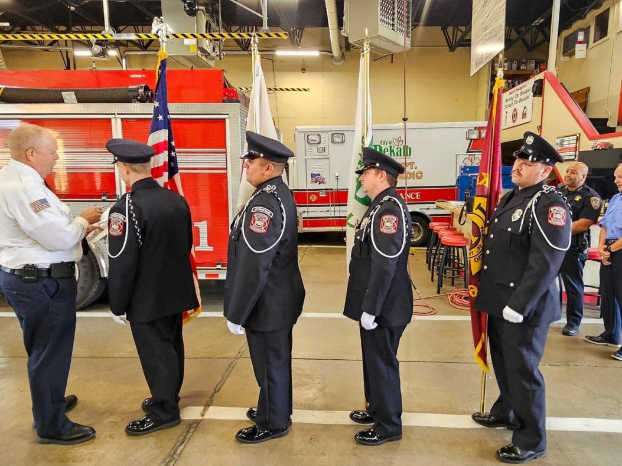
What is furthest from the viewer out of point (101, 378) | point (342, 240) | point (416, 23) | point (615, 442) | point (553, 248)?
point (416, 23)

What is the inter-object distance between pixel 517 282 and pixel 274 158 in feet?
5.36

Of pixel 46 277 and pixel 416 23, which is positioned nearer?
pixel 46 277

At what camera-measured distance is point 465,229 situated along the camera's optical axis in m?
6.05

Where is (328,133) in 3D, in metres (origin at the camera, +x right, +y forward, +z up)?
(0.41, 9.15, 2.35)

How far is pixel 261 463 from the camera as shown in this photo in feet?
7.84

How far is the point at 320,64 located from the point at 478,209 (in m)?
12.6

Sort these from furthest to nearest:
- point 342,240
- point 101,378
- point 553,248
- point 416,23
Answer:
point 416,23, point 342,240, point 101,378, point 553,248

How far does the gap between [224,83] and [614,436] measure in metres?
5.04

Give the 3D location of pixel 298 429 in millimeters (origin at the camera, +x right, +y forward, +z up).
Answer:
(-85, 2725, -1373)

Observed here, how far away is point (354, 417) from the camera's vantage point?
109 inches

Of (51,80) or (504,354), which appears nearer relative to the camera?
(504,354)

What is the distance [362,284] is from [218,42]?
811cm

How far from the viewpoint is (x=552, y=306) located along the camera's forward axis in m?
2.26

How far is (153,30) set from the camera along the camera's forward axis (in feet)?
11.6

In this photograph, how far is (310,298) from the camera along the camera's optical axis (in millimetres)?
5736

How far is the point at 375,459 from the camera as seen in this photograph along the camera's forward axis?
242 cm

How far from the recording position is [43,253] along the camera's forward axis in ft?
7.99

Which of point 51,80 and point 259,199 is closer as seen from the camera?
point 259,199

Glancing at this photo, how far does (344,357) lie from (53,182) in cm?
409

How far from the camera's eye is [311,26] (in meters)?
13.0

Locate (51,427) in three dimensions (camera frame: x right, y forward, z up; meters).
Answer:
(-1.69, 2.57, -1.27)

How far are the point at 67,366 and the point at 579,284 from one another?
4903 mm
